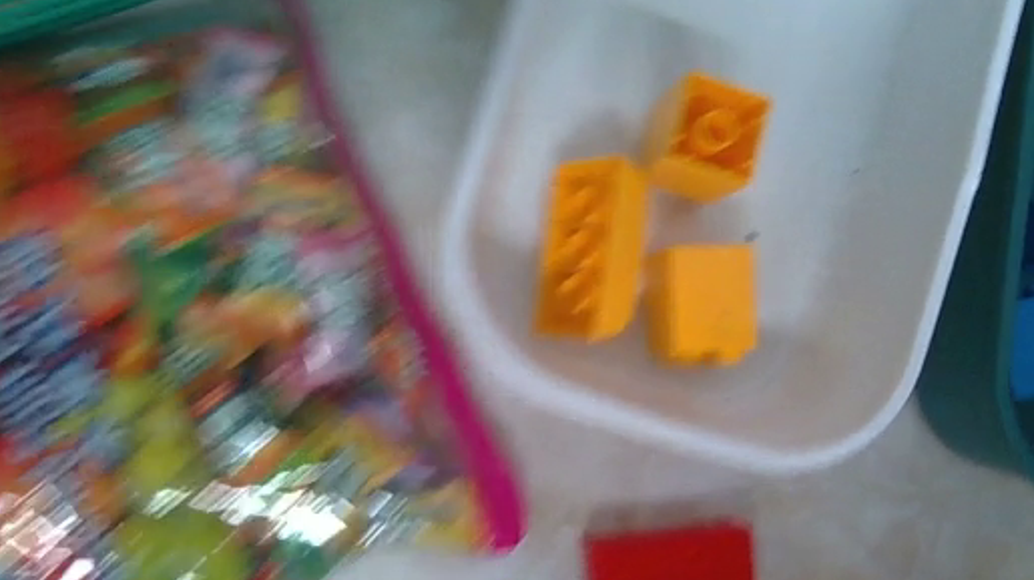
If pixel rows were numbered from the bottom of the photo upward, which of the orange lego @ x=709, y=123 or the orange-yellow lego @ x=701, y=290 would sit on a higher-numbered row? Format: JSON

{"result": "the orange lego"}

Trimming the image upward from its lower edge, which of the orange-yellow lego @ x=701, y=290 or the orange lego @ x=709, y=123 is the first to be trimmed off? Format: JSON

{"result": "the orange-yellow lego"}

